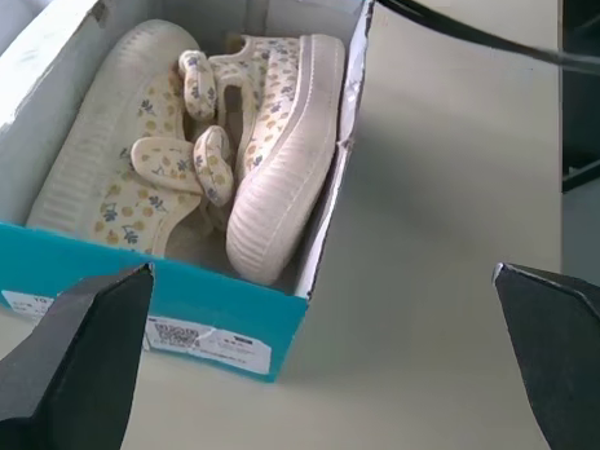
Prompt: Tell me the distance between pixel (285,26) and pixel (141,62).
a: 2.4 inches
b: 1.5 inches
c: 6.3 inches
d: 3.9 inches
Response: d

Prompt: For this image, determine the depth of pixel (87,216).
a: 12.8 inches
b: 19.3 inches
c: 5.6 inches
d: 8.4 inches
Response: d

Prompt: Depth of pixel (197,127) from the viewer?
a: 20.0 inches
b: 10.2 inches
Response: b

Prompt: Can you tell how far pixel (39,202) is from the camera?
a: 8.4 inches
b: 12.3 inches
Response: a

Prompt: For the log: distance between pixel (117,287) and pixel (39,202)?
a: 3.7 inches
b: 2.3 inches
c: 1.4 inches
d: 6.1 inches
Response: d

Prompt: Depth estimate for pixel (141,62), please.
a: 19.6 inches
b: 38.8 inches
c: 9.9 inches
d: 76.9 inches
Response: c

